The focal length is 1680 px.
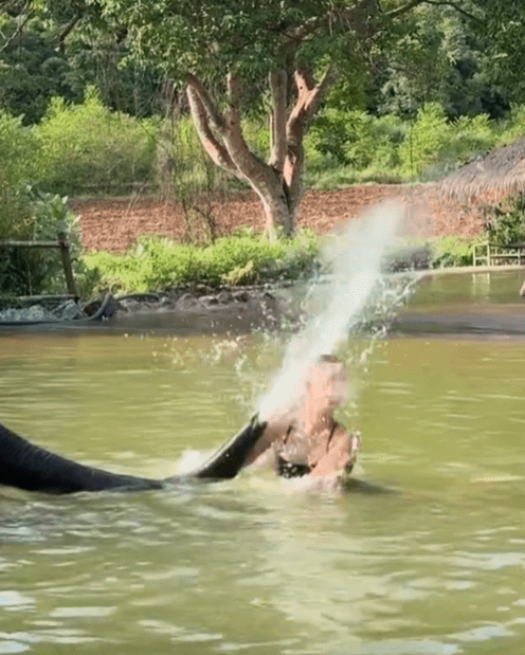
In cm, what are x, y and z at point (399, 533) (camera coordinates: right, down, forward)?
(52, 79, 645)

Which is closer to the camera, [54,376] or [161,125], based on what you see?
[54,376]

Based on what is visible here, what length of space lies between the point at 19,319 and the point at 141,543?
11.3 meters

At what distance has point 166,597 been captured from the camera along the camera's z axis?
5471 millimetres

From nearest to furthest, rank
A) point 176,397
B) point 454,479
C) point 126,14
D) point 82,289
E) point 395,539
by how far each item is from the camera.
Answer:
point 395,539 → point 454,479 → point 176,397 → point 82,289 → point 126,14

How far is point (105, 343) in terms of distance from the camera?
599 inches

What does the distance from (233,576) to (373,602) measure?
0.61 m

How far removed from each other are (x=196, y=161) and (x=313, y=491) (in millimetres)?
19477

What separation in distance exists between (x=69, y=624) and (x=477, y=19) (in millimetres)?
22335

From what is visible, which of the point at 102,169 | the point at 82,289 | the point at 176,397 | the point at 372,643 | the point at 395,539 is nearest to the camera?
the point at 372,643

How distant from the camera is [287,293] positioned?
21762 millimetres

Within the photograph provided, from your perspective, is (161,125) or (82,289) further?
(161,125)

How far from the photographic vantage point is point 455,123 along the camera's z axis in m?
44.5

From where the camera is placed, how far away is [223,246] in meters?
23.1

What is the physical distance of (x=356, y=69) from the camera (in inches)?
991

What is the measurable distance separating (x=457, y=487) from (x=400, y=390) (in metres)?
4.03

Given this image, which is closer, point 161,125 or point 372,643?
point 372,643

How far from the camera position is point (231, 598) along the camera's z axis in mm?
5440

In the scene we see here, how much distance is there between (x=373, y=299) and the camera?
71.6ft

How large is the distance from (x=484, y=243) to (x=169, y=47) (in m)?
10.7

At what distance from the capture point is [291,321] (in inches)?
727

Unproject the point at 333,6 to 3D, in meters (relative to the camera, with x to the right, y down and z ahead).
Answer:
(1.04, -4.66, 24.36)

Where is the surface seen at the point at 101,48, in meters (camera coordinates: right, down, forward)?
(-3.18, -5.50, 32.86)
